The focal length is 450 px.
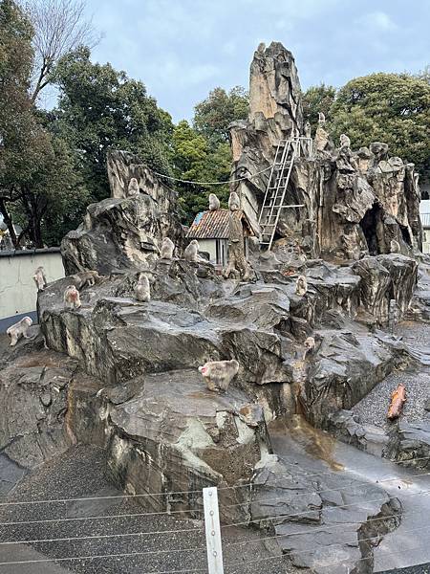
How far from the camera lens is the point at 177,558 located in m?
6.35

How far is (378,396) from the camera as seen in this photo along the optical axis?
1127 centimetres

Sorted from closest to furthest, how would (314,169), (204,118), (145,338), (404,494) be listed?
(404,494) → (145,338) → (314,169) → (204,118)

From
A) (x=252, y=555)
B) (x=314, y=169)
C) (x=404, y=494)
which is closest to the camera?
(x=252, y=555)

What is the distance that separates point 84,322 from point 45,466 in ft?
10.2

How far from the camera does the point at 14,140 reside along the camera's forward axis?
16.3 meters

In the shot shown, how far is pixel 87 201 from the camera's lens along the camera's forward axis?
2178 centimetres

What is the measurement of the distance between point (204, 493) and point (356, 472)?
5.62m

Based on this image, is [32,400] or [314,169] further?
[314,169]

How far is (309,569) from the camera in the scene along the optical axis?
19.8 ft

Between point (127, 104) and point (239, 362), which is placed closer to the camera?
point (239, 362)

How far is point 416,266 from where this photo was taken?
66.2 feet

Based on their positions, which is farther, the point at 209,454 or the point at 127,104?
the point at 127,104

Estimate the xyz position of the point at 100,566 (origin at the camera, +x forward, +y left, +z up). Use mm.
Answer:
(6367, 1598, -3912)

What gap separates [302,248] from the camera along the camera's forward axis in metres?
21.3

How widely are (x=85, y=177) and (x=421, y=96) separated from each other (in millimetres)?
28212

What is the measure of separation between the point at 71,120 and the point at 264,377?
59.3 feet

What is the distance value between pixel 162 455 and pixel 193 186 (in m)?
27.9

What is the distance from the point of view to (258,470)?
752 centimetres

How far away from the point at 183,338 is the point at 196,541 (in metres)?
3.78

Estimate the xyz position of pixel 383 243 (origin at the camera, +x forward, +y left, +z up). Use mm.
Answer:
(25141, -9320, 2403)

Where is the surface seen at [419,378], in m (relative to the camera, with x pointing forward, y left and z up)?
(12.31, -5.52, -2.47)

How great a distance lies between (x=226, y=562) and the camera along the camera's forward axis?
20.4ft
